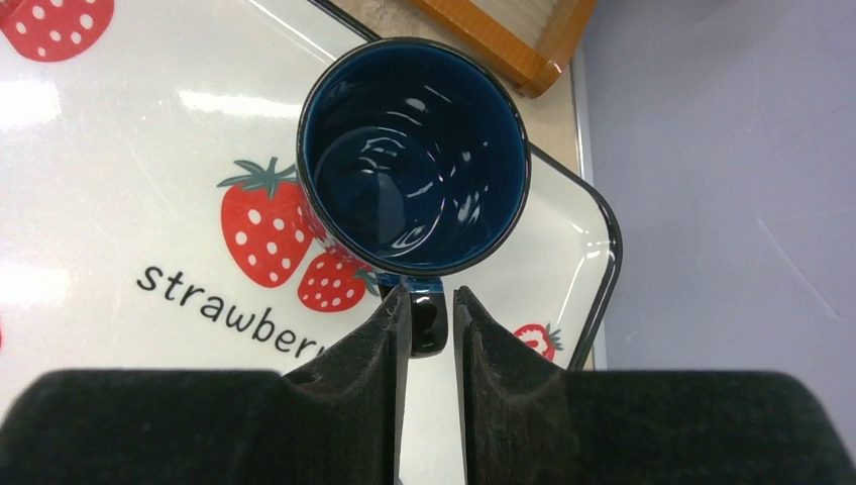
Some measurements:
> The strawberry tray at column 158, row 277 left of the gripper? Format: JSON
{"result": true}
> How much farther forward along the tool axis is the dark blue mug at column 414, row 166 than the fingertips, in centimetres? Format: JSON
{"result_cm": 7.0}
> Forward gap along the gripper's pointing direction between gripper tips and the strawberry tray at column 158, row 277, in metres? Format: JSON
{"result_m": 0.034}
